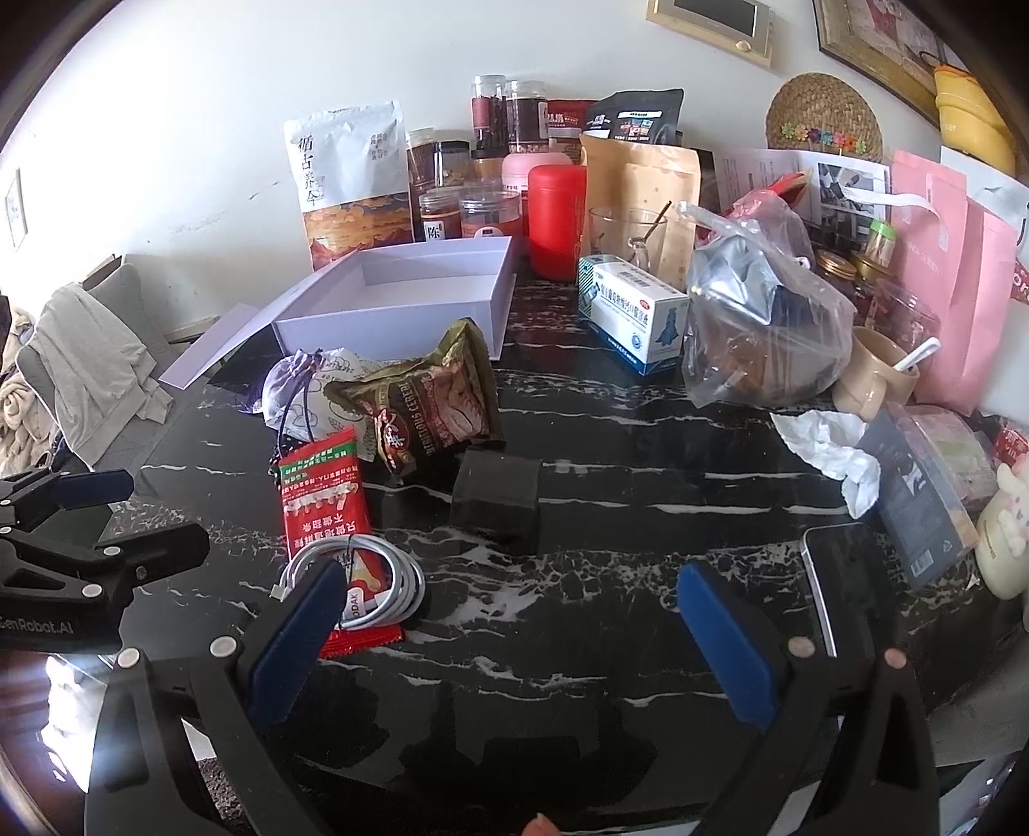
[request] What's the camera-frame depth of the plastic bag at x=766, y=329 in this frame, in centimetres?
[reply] 22.7 centimetres
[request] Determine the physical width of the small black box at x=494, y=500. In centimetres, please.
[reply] 4.3 centimetres
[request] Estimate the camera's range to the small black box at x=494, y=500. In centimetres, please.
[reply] 19.6 centimetres
